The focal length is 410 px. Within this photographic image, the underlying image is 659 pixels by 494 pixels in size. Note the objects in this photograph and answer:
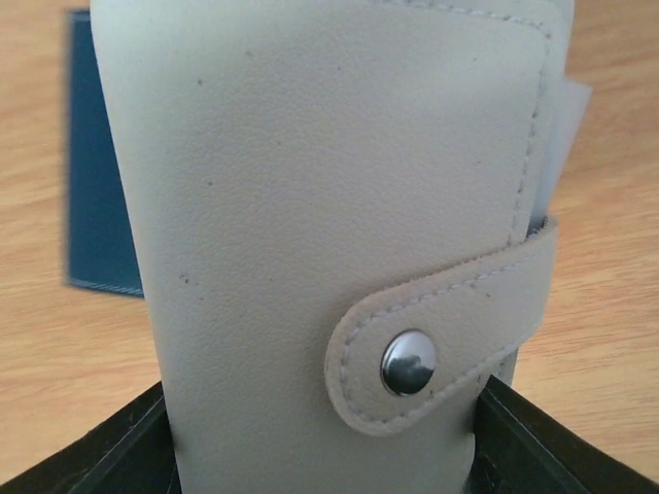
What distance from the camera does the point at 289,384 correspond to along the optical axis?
0.063 metres

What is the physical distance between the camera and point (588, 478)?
0.050 m

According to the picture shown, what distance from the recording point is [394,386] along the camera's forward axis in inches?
2.45

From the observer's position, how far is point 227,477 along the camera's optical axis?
6.9 centimetres

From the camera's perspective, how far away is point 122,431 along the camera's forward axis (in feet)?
0.203

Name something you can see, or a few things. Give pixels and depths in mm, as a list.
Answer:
- metal snap [409,362]: 62 mm
- card holder [310,206]: 57 mm

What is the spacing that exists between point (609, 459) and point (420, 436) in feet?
0.091

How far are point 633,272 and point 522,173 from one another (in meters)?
0.119

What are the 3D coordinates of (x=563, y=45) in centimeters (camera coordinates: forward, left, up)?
(6.1, -3.6, 3.0)

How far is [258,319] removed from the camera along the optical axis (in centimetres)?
6.0

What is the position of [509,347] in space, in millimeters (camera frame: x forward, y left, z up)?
(72, -33, -18)

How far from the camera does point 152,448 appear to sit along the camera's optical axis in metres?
0.065

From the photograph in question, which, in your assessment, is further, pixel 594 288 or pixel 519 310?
pixel 594 288

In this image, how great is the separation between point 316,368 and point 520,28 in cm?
5.9

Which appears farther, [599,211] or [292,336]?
[599,211]

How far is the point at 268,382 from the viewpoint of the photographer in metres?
0.063

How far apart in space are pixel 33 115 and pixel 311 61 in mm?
174

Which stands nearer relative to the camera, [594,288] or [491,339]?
[491,339]
